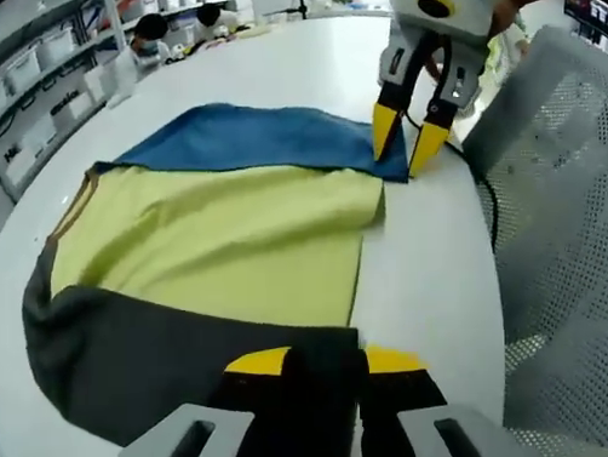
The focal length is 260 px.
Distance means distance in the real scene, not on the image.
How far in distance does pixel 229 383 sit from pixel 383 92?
0.709 feet

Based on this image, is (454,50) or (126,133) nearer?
(454,50)

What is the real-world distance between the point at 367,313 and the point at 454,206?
0.107m

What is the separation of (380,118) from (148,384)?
10.01 inches

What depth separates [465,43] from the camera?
13.1 centimetres

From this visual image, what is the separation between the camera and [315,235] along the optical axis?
169 millimetres

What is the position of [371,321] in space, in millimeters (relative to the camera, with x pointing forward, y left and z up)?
(129, -36, -50)

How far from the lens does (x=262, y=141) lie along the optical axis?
9.85 inches

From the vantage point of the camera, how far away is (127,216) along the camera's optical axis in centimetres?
21.2

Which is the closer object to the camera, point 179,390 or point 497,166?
point 179,390

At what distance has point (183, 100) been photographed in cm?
43.3

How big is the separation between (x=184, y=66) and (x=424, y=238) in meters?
1.047

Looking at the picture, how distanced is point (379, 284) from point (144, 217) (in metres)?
0.195

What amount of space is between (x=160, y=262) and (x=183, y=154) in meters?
0.143

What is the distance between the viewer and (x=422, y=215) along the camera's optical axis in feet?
0.553

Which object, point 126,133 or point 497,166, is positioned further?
point 126,133

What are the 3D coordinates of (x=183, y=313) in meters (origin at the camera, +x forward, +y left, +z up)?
(0.144, 0.077, -0.053)

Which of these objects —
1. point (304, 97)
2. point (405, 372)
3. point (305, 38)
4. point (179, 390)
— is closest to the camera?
point (405, 372)

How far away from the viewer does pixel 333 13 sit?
2262 millimetres

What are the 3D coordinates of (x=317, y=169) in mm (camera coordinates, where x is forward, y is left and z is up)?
(208, -11, 49)

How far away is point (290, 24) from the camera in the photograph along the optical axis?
3.808ft

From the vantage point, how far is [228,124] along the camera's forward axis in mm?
290

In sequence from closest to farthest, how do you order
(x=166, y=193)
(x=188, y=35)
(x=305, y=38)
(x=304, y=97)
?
(x=166, y=193)
(x=304, y=97)
(x=305, y=38)
(x=188, y=35)
